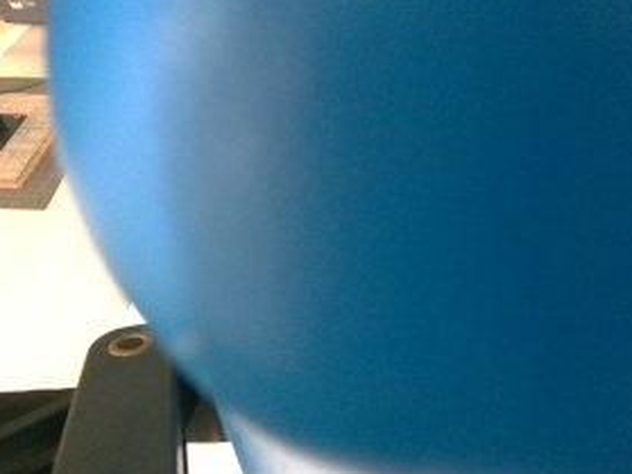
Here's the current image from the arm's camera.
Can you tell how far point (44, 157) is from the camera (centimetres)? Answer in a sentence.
From the lens, point (44, 157) is about 150.5 cm away.
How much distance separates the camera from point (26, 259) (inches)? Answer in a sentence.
Relative to the camera, point (26, 259) sits at a depth of 49.3 in.
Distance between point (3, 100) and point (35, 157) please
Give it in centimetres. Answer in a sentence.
Taking depth into account, point (3, 100) and point (35, 157) are 36.7 cm apart.
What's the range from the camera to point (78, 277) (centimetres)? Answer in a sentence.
From the viewpoint of this photo, point (78, 277) is 120.7 cm away.
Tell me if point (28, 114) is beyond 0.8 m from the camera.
yes
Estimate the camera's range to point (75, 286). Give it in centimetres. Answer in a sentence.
Looking through the camera, point (75, 286) is about 118.7 cm away.
